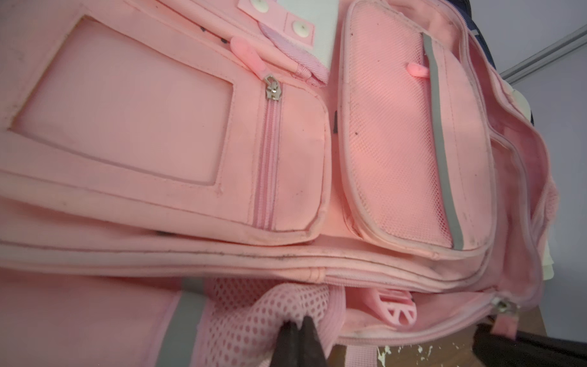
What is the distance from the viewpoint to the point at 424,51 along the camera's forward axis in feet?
0.727

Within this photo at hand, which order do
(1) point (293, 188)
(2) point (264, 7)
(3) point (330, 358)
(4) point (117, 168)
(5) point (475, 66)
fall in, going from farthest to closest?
1. (5) point (475, 66)
2. (3) point (330, 358)
3. (2) point (264, 7)
4. (1) point (293, 188)
5. (4) point (117, 168)

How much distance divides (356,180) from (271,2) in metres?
0.132

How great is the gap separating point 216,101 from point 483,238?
21.1 cm

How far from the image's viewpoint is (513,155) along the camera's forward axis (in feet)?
0.755

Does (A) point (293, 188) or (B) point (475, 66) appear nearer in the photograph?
(A) point (293, 188)

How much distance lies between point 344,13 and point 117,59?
178 mm

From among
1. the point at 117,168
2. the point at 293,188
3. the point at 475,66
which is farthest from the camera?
the point at 475,66

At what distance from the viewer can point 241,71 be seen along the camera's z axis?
12.9 cm

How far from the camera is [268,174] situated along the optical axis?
113mm

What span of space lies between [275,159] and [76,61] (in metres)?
0.096

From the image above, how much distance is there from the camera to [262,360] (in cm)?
8.4

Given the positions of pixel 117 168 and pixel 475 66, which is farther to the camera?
pixel 475 66

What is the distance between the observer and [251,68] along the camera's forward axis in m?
0.132

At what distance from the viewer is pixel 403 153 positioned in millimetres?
165

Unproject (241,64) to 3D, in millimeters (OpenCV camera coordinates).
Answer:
(-32, -68, 131)

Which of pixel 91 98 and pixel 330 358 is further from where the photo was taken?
pixel 330 358

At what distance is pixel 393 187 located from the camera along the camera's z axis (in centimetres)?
14.9

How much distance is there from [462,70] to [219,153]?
277mm

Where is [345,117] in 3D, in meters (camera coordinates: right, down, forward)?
(0.036, -0.043, 0.148)

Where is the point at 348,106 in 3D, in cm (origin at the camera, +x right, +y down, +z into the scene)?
(3.8, -5.1, 15.2)

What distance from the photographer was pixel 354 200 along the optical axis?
12.9 centimetres

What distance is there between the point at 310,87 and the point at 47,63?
129 mm
